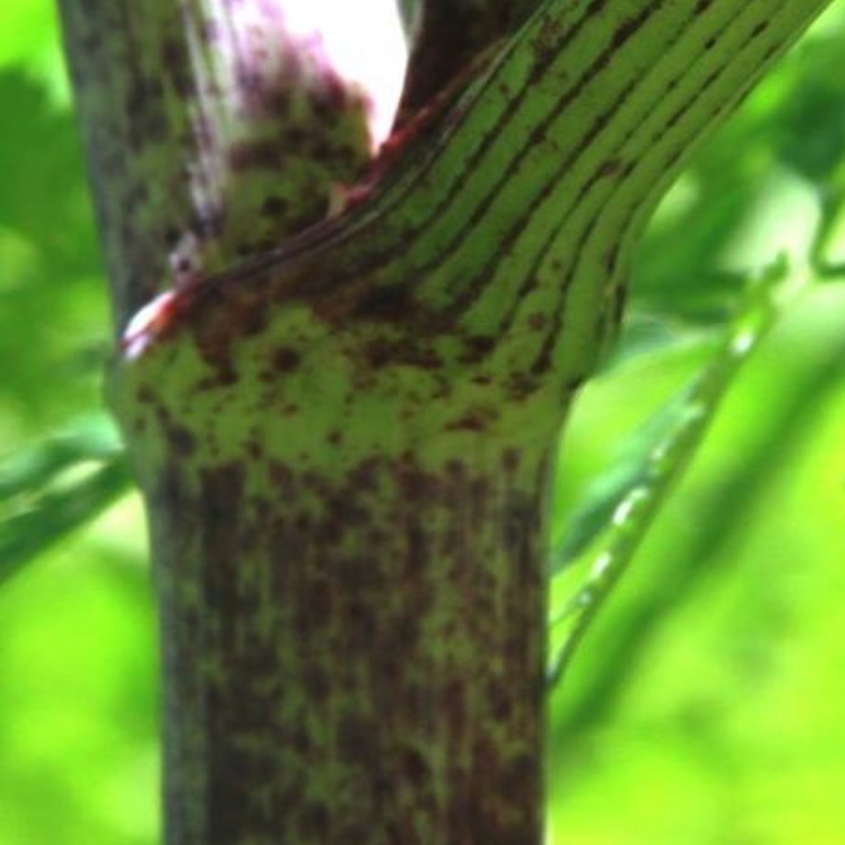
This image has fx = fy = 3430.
The green leaflet at x=652, y=469 lies at roughly 31 centimetres from the camera.
Measured point to point, the green leaflet at x=652, y=469 and the spot at pixel x=519, y=189 are 6 centimetres apart.
The picture puts the spot at pixel x=519, y=189 at a depth of 26 centimetres.
distance from the spot at pixel x=406, y=493 to the spot at pixel x=499, y=111 is roughly 4 centimetres
Seen from the camera, the spot at pixel x=406, y=493 lies at a depth of 27 centimetres.
The distance from the camera to the spot at pixel x=511, y=654 is 28 centimetres.
The distance from the camera to the spot at pixel x=499, y=111 is 26 centimetres.
